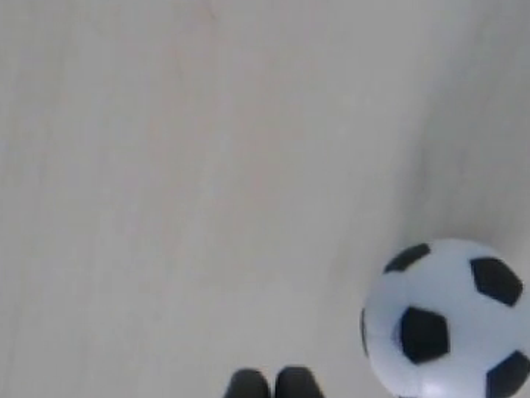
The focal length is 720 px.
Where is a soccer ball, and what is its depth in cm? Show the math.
Position in the image: (451, 320)
Edge pixels: (387, 267), (514, 394)
Size in pixels = sqrt((514 - 387)^2 + (394 - 267)^2) = 180 px
Actual size: about 3.2 cm
Distance from the camera = focal length * actual size / size in pixels = 720 * 3.2 / 180 = 12.8 cm
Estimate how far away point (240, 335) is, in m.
0.165
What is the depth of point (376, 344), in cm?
13.5
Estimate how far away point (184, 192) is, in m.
0.157
